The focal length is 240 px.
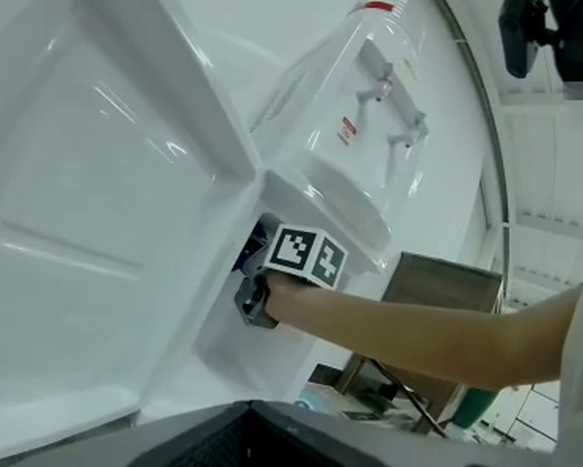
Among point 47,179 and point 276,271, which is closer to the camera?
point 47,179

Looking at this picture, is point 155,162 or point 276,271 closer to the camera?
point 155,162

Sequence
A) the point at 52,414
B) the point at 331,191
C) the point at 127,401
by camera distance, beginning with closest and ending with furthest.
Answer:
the point at 52,414
the point at 127,401
the point at 331,191

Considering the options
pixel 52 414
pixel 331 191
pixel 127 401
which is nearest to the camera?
pixel 52 414

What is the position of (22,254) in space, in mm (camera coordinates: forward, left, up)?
(91, 166, -3)

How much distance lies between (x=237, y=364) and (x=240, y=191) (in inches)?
14.08

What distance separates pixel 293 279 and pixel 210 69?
243 mm

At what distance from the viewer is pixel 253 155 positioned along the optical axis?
9.92 inches

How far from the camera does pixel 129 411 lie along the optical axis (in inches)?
7.11

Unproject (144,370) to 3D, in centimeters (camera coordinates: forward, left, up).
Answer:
(21.2, 17.0, -15.9)

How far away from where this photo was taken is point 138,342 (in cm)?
20.8

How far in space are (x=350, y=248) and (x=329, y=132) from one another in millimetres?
185

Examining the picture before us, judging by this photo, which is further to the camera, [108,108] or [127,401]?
[127,401]

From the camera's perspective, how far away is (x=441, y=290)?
988 mm

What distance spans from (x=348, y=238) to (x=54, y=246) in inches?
14.24

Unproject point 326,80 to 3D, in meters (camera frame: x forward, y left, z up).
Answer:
(0.339, -0.058, 0.225)

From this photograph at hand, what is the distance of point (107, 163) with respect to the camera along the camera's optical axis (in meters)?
0.139

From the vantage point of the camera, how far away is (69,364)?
0.432ft

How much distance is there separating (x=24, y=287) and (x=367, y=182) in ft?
1.584

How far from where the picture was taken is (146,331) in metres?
0.214

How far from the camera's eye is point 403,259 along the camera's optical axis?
1.176 m

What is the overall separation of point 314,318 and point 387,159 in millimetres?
360

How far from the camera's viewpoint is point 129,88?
135 mm
